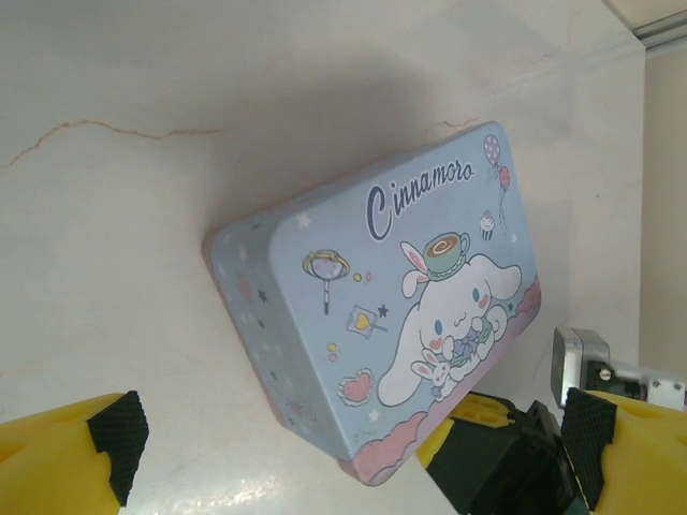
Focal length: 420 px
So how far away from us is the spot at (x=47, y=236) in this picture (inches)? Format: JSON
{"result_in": 6.8}
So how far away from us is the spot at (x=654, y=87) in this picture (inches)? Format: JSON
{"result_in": 25.0}
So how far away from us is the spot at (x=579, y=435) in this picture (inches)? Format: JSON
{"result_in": 3.5}
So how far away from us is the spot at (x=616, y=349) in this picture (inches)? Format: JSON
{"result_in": 21.7}
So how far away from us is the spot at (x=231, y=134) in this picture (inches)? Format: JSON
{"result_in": 8.8}
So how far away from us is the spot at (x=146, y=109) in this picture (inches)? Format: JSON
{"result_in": 7.8}
